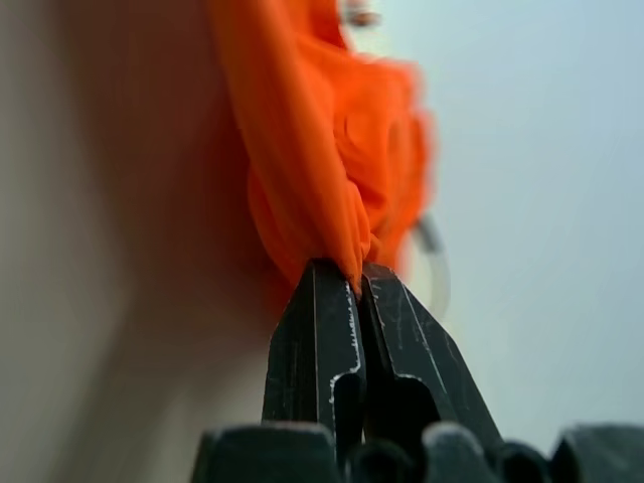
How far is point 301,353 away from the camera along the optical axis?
0.064 m

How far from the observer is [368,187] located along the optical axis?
0.113m

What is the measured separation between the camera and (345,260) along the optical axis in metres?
0.078

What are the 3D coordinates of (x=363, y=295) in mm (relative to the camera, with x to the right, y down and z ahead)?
(9, 10, 75)

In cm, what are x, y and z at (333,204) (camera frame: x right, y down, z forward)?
(0.3, -0.7, 7.8)

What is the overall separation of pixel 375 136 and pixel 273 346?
0.232 ft

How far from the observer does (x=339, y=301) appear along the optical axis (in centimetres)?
7.1

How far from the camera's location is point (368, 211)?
11.1 cm

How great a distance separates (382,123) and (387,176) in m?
0.016

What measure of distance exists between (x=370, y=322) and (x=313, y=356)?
1.3 centimetres

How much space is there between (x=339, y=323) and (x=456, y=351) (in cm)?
1.9

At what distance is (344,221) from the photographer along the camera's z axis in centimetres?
7.8

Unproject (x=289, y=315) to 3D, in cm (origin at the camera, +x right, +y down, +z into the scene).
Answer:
(-0.5, 1.3, 7.2)

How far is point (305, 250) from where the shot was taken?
85 mm

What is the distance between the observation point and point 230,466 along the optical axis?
0.151 feet

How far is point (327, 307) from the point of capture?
0.070 m
